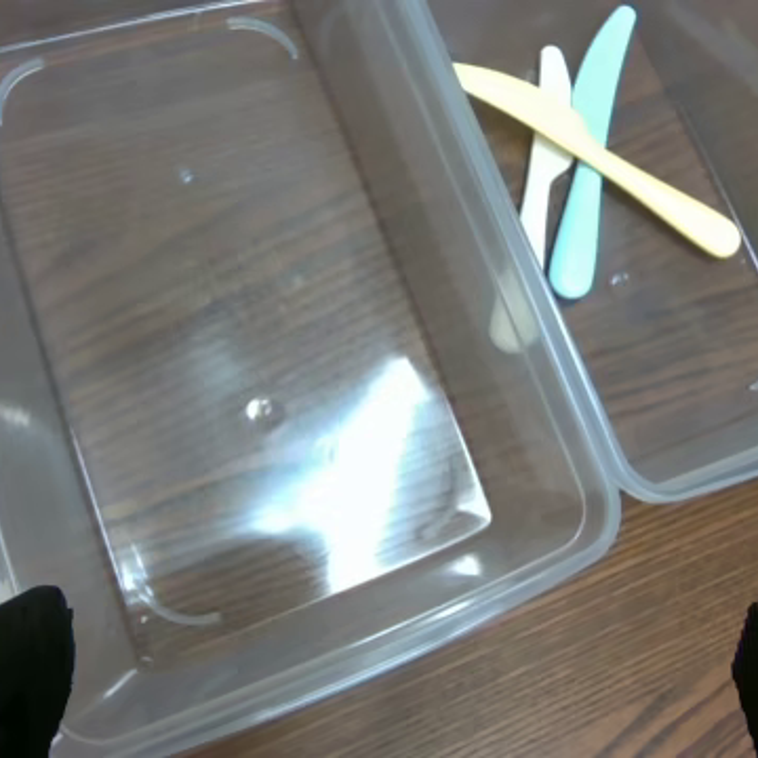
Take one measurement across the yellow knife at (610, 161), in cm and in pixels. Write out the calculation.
Real span ≈ 16.7 cm
Edge pixels: (467, 65), (740, 248)
Apparent span = √((740 − 467)² + (248 − 65)²) = 329 px
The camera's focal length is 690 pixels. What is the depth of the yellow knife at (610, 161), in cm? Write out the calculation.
Distance = focal length × real span ÷ apparent span = 690 × 16.7 ÷ 329 = 35.0 cm
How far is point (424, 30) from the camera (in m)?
0.24
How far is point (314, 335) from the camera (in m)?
0.32
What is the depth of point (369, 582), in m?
0.29
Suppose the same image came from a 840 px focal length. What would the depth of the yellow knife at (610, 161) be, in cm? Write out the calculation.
Distance = focal length × real span ÷ apparent span = 840 × 16.7 ÷ 329 = 42.6 cm
